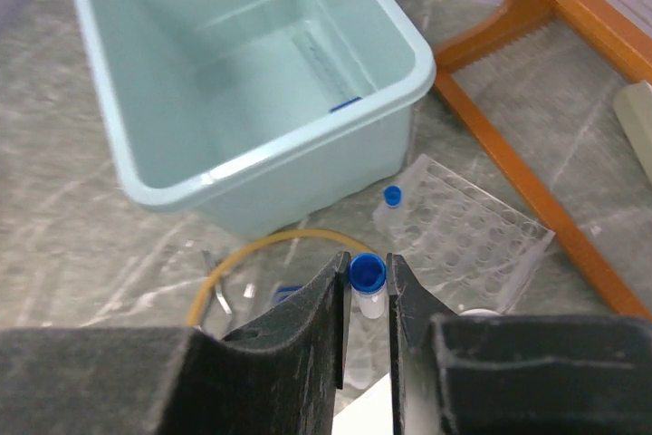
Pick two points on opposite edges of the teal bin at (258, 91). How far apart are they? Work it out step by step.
True span ≈ 21.1 cm
Opposite edges: (104, 119), (410, 119)
Apparent span = 410 - 104 = 306 px
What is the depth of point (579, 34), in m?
0.423
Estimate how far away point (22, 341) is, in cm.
3.3
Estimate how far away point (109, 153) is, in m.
0.427
